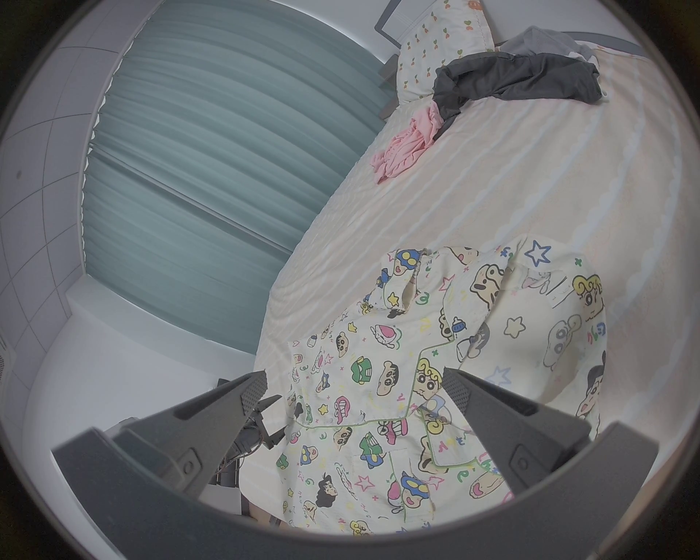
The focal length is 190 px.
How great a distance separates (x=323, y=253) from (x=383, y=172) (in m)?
0.38

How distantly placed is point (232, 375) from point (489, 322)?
8.743 feet

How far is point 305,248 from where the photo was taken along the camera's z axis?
1091mm

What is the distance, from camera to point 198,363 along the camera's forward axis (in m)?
1.78

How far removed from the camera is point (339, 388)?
12.70 inches

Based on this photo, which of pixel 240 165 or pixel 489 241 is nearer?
pixel 489 241

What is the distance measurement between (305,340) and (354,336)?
19.8 cm

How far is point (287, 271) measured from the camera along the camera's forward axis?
127.1 cm

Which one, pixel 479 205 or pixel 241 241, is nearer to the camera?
pixel 479 205

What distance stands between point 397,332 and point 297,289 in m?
0.64

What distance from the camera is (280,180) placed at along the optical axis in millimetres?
1284

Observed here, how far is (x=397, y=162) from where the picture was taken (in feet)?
1.57

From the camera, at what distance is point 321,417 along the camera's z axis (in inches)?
12.07

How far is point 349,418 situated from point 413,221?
38.0 centimetres

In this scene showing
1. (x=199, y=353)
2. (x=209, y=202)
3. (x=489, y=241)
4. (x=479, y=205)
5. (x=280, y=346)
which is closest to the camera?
(x=489, y=241)

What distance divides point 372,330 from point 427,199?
28.1 cm

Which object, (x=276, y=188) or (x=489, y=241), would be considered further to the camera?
(x=276, y=188)

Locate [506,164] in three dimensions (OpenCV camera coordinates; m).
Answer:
(0.248, -0.182, 0.214)

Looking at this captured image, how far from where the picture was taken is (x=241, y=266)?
63.44 inches

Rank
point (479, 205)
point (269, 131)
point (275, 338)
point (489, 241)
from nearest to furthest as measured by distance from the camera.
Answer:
point (489, 241) → point (479, 205) → point (275, 338) → point (269, 131)

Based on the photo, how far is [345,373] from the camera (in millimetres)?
333

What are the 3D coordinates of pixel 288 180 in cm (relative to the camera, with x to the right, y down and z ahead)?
(-46.5, -75.9, 129.6)

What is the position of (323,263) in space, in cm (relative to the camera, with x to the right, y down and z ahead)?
(-9.4, -6.3, 69.6)
